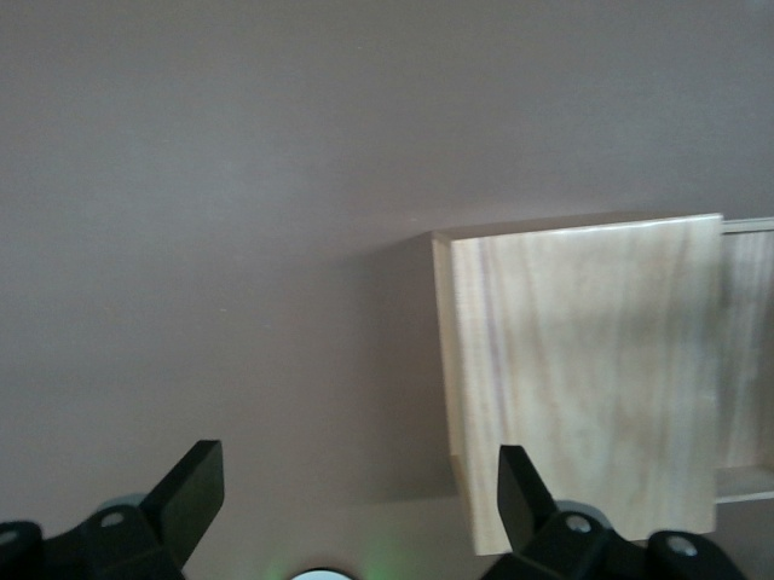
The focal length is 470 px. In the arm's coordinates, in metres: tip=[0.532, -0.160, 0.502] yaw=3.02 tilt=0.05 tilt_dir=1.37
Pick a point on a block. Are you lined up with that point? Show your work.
Block: pixel (578, 320)
Where the gripper would land: (385, 289)
Gap right in the image: about 0.193 m
Gap up in the image: about -0.008 m
Image right, in the arm's axes = (cos(yaw), sin(yaw)) = (cos(3.02), sin(3.02)) = (-0.993, 0.121)
Image up, in the arm's axes = (-sin(yaw), cos(yaw)) = (-0.121, -0.993)
Move = gap right * image right + gap up * image up = 0.193 * (-0.993, 0.121) + (-0.008) * (-0.121, -0.993) = (-0.191, 0.031) m
Target = tip + move = (0.532, -0.160) + (-0.191, 0.031) = (0.341, -0.129) m
Length of the move = sqrt((-0.191)^2 + 0.031^2) = 0.193 m
Lined up (within 0.02 m)? 0.193 >= 0.02, so no
